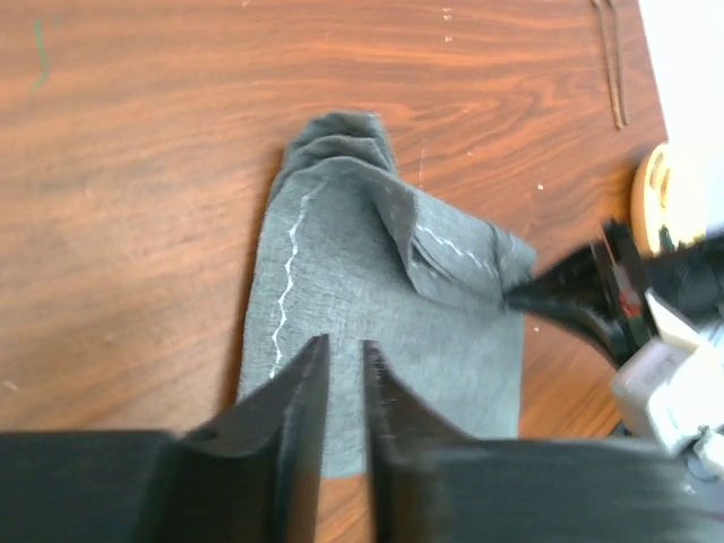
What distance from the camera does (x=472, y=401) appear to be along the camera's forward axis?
0.354 metres

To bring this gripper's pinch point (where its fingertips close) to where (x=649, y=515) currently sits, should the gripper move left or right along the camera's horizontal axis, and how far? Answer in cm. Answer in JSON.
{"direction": "right", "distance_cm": 2.7}

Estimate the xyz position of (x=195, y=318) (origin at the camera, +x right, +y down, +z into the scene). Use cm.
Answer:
(-9.2, 2.3, 23.3)

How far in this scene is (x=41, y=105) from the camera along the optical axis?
0.199 m

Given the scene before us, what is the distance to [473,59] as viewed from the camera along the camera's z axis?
0.388m

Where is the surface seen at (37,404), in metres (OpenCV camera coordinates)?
(-0.145, 0.057, 0.191)

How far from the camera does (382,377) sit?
106 mm

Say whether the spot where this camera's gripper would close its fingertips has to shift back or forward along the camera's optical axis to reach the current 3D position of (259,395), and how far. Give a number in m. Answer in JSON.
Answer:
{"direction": "back", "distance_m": 0.055}

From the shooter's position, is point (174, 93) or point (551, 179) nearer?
point (174, 93)

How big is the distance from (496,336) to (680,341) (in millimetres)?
163

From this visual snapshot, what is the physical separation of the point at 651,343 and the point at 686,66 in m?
0.629

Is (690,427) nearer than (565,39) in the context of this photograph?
Yes

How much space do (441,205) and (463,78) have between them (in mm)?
125

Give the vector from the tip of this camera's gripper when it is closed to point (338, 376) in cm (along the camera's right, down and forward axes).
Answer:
(-1.1, 3.8, 12.6)

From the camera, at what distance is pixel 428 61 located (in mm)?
353

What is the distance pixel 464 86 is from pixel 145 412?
341 millimetres

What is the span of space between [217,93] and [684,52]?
2.355 feet

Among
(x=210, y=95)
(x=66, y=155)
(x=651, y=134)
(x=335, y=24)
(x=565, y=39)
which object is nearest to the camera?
(x=66, y=155)

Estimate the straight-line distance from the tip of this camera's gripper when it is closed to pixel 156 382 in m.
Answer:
0.125

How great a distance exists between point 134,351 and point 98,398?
2.6 centimetres

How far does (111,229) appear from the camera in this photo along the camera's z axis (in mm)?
213

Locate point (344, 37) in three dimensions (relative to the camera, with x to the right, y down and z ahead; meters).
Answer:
(-0.017, -0.165, 0.305)

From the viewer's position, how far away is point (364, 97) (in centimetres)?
31.2

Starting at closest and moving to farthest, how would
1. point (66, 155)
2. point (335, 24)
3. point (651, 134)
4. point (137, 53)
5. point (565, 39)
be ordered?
1. point (66, 155)
2. point (137, 53)
3. point (335, 24)
4. point (565, 39)
5. point (651, 134)

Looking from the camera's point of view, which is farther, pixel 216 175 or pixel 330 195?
pixel 330 195

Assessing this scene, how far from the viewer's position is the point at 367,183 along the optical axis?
0.285m

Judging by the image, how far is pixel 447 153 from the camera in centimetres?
35.8
